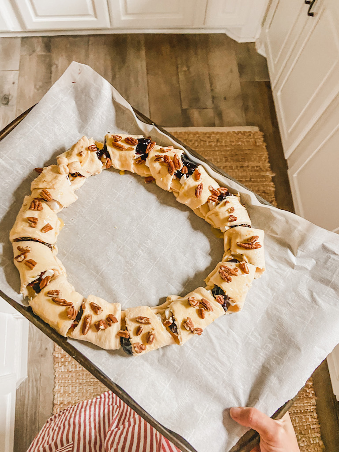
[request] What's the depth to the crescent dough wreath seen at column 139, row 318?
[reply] 506 mm
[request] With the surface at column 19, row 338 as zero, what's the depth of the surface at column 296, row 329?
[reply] -124 mm
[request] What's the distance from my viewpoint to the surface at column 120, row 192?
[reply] 579 mm
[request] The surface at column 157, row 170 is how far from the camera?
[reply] 559 mm
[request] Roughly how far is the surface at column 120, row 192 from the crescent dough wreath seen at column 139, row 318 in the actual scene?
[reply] 176 mm
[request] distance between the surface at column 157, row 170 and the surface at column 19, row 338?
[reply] 333 mm
